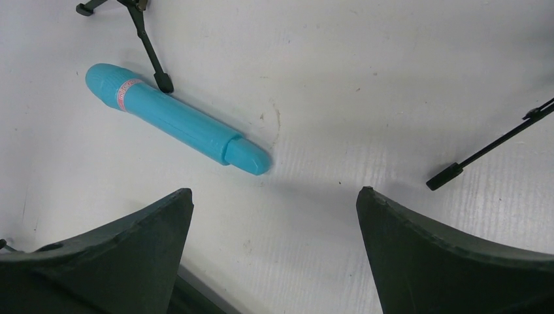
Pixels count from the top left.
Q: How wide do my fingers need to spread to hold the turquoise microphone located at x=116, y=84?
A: Best guess: 1.3 inches.
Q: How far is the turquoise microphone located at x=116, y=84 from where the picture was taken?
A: I'd estimate 11.2 inches.
